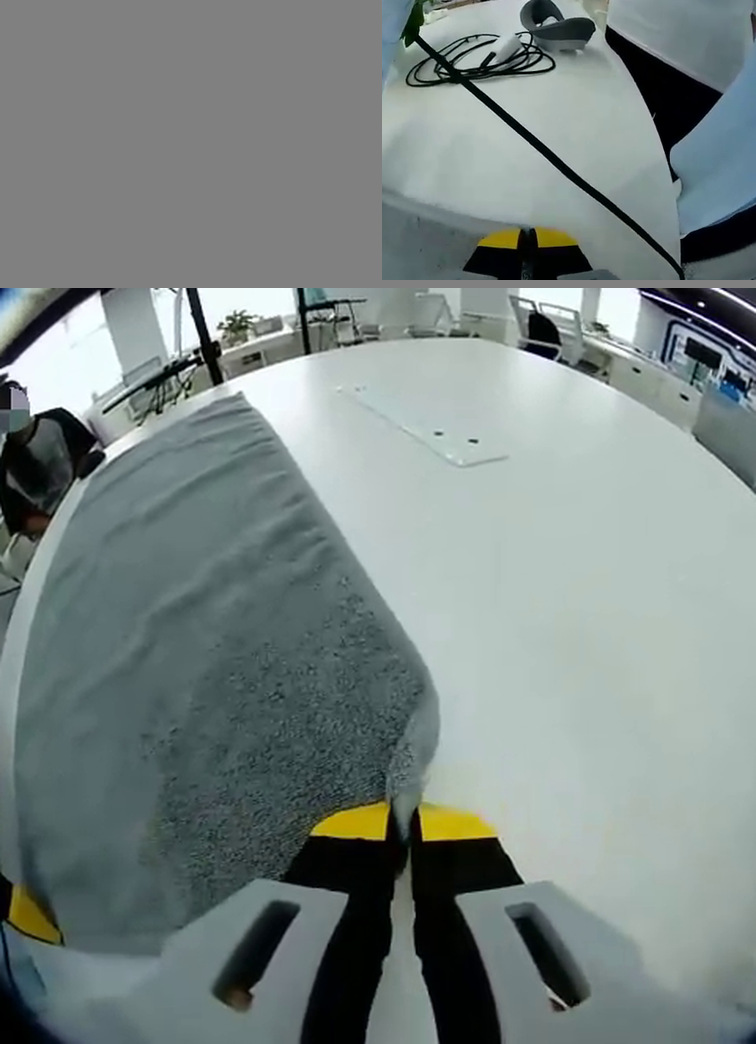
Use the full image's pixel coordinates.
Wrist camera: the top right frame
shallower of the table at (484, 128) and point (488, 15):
The table at (484, 128).
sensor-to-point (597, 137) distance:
20 cm.
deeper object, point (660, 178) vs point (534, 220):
Point (660, 178).
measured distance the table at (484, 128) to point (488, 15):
68 cm.
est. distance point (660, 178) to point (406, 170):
29 cm.
